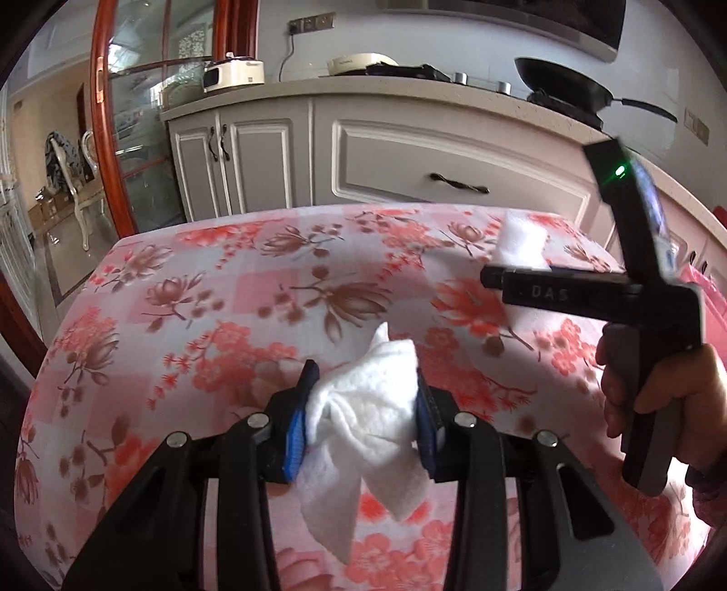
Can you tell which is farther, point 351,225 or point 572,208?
point 572,208

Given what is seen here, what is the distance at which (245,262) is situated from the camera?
10.13 inches

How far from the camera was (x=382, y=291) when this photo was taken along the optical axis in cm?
23.3

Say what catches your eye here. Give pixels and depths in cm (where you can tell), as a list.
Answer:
- crumpled tissue [364, 423]: 9.0 cm
- floral table [205, 282]: 23.2 cm
- curved glass cabinet door [136, 137]

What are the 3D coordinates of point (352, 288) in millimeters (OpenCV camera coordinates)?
(-8, -9, 234)

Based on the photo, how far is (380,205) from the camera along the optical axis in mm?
372

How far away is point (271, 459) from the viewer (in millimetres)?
65

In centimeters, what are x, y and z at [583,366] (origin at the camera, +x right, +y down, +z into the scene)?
(18.3, 5.6, 17.5)

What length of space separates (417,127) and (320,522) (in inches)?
24.25

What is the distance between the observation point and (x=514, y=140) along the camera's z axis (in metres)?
0.416

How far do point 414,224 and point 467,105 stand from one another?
0.989 feet

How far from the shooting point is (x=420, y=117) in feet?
1.560

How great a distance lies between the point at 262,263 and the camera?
0.256 m

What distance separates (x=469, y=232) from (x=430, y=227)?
5.1 cm

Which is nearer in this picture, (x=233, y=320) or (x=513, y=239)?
(x=233, y=320)

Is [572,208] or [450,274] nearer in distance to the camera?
[450,274]

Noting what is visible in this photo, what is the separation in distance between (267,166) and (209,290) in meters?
0.638

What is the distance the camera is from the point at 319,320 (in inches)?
8.09
